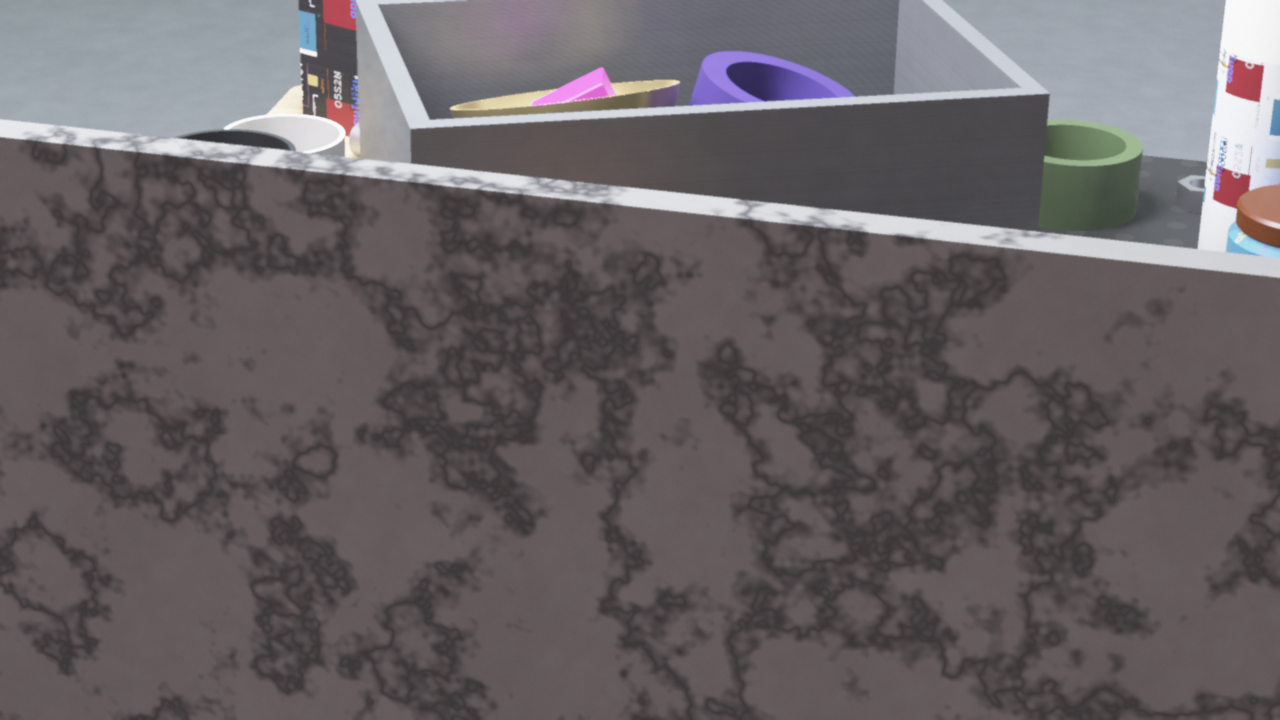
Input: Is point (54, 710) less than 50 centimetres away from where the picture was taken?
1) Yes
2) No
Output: 2
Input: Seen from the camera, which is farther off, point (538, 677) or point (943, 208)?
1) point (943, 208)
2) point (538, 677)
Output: 1
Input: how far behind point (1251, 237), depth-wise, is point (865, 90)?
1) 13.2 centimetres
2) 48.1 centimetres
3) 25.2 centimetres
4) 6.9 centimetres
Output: 3
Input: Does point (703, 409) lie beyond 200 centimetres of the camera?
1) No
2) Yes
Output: 1
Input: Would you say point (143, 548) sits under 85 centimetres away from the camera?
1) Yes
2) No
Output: 2
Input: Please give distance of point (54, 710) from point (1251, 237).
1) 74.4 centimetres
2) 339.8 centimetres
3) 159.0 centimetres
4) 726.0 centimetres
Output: 1
